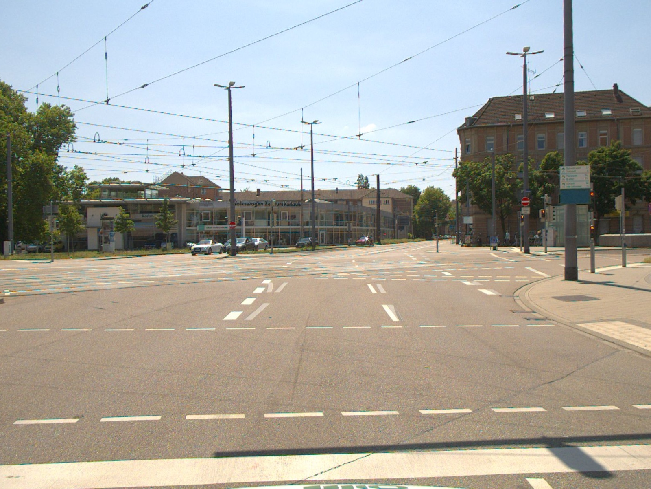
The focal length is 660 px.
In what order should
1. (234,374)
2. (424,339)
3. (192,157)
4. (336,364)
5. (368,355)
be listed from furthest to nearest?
(192,157), (424,339), (368,355), (336,364), (234,374)

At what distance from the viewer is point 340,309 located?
1470cm

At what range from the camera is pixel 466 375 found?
7591mm

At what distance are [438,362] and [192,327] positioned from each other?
503cm

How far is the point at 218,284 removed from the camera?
21324mm

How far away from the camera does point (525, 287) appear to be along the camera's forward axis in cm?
2045

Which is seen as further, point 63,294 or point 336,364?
point 63,294

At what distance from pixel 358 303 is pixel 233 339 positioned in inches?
241

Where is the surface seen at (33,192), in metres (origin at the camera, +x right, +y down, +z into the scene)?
(-31.49, -5.33, 70.62)

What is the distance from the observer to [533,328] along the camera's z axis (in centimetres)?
1172

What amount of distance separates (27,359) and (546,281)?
17.9m

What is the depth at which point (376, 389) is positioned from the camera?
6870mm

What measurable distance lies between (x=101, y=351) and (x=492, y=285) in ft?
48.9

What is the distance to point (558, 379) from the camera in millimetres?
7409

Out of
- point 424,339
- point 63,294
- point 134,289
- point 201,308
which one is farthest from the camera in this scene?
point 134,289

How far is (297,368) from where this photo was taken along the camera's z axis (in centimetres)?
786

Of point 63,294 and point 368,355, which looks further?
point 63,294

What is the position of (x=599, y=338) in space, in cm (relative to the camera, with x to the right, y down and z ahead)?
(447, 145, 1074)

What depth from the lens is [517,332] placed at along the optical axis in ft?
36.8

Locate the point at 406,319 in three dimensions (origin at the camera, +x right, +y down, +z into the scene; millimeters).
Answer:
(1617, 1424, 13212)

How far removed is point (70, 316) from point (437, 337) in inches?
292

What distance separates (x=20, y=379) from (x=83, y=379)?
71 cm

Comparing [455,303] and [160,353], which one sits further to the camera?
[455,303]
